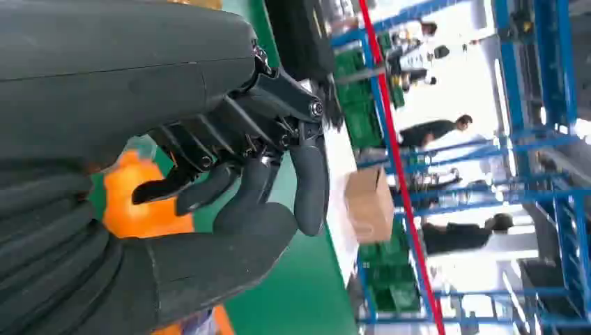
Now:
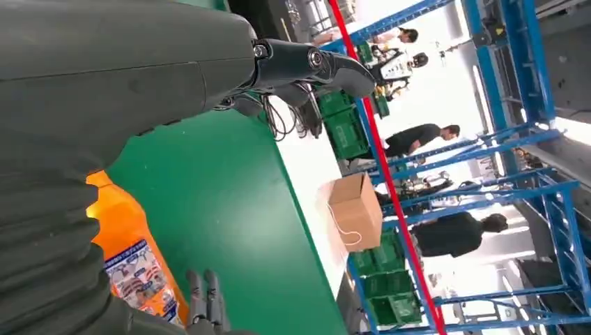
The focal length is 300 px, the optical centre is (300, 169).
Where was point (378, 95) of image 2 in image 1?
[395, 85]
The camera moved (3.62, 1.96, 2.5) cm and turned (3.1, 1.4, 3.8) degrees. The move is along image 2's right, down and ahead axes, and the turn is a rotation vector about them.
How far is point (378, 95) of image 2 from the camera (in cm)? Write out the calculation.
In image 1: (395, 85)
Lens distortion: small
With the camera's turn undone = (395, 85) rotated by (-3.1, -1.4, -3.8) degrees = (381, 97)
Parallax in x = 381 - 378 = 3 px, too small to triangulate
Estimated depth ≈ 315.1 cm
